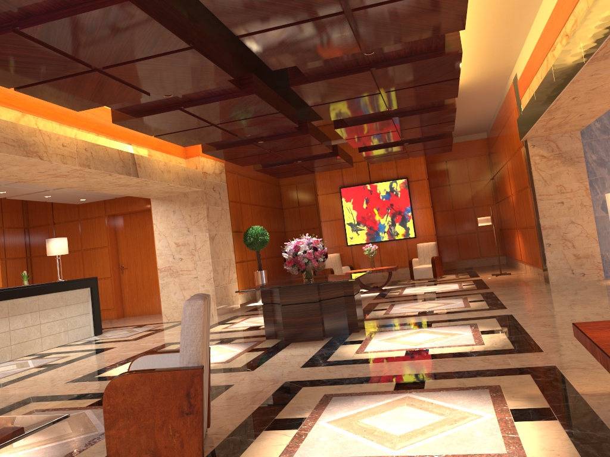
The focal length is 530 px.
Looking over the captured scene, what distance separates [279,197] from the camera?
59.1ft

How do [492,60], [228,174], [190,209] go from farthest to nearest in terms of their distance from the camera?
[228,174] → [190,209] → [492,60]

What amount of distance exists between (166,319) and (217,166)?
3664 mm

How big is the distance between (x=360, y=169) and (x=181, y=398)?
505 inches

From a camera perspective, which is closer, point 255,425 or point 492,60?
point 255,425

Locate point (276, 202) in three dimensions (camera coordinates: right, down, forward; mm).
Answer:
(-948, -181, 17677)

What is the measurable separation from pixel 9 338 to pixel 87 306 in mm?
1957

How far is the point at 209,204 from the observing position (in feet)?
38.4

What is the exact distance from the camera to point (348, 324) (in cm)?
706

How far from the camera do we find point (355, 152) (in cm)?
1550

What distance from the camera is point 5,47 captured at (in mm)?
4699

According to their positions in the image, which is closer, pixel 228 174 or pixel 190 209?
pixel 190 209

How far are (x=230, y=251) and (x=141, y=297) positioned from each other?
3.02m

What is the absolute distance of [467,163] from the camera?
16.8m

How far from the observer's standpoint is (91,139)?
8.51 m

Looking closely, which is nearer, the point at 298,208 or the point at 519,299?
the point at 519,299

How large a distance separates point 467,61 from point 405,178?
5.80 metres

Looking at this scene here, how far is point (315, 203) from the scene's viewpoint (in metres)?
18.0

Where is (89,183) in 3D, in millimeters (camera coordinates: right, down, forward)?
(-3665, -405, 8959)

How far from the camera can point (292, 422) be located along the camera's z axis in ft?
11.9

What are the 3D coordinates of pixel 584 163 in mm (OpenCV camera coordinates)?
(5088, -793, 9623)

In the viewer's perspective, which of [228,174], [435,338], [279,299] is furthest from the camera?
[228,174]

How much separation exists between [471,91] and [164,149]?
6.73m
